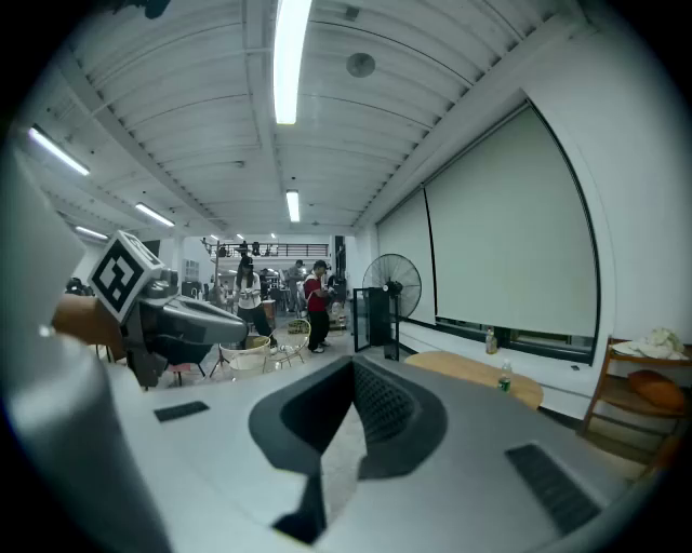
Question: I want the depth gap: how far behind the point at (487,234) is the point at (329,170)? Tell me briefly.
Answer: Looks like 3.5 feet.

Question: What distance is the point at (422,174) from the camera at? Answer in a sentence.
Answer: The depth is 6.7 feet.

Question: Could you estimate how far the point at (406,188) is from the camera? Tell me briefly.
Answer: Estimated at 8.0 feet.

